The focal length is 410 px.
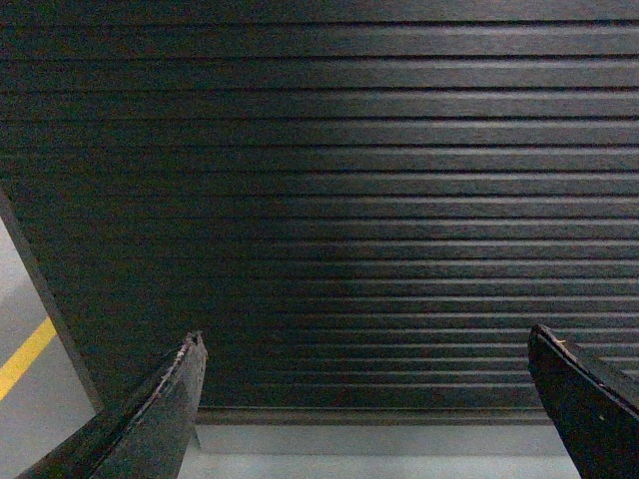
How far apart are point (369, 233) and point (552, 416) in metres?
0.296

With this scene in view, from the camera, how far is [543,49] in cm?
29.5

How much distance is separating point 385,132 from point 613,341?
35.3cm

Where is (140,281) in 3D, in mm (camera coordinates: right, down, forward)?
(-192, 34, 410)

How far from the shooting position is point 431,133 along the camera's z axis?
12.81 inches

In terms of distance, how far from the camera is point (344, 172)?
347 millimetres

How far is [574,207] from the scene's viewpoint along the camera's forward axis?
36.3cm

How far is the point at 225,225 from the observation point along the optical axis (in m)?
0.376

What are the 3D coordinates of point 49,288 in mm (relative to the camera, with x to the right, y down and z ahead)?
(-291, 42, 417)

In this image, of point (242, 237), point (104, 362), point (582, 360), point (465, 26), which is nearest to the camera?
point (582, 360)

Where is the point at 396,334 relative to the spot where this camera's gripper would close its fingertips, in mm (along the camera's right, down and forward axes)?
(66, 72, 342)

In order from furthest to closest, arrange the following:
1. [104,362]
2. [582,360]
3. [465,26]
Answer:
[104,362]
[465,26]
[582,360]

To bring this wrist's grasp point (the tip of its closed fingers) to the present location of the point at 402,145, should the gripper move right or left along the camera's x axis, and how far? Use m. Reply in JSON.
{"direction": "right", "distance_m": 0.052}

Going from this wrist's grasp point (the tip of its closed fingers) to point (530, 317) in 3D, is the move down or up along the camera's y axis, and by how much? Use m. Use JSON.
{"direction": "down", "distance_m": 0.044}

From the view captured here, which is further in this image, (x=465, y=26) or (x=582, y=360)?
(x=465, y=26)

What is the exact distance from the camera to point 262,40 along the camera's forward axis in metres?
0.290

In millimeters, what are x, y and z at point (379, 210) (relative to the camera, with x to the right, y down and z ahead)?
(47, -35, 366)

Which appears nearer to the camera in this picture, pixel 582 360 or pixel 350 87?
pixel 582 360

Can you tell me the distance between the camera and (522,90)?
0.311 metres

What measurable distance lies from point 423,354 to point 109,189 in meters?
0.365

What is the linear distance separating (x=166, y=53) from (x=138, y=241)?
17.7 cm

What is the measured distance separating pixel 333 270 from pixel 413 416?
0.252 meters

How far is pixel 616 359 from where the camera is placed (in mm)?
396

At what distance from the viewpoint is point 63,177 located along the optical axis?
13.87 inches

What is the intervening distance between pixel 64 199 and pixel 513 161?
0.398 m

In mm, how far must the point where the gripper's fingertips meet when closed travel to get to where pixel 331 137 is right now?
253

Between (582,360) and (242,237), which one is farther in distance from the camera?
(242,237)
